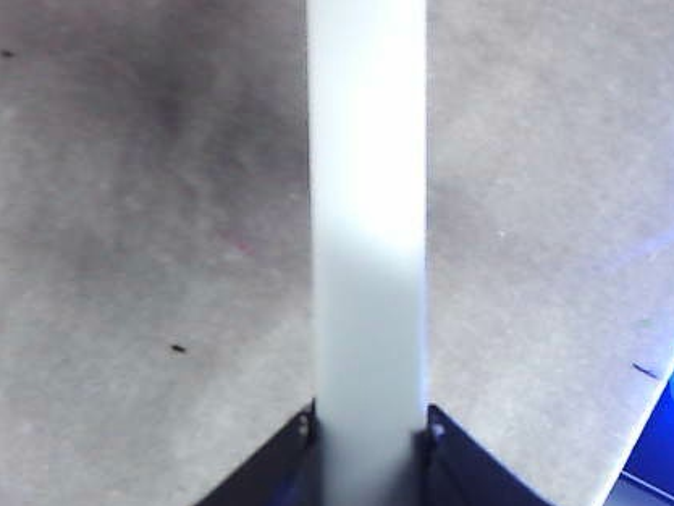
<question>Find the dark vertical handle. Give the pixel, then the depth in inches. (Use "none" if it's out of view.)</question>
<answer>none</answer>
<question>Depth reading at the pale handle at [367, 217]? Reply in plain English. (Use "none" if it's out of view.)</question>
<answer>4.3 in or so.</answer>
<question>what is distance of the surface at [107, 434] to the camera
Reply in plain English.</question>
<answer>Close to 10.5 in.</answer>
<question>Estimate the camera's range to the surface at [105, 44]. Reply in plain English.</question>
<answer>Roughly 10.4 in.</answer>
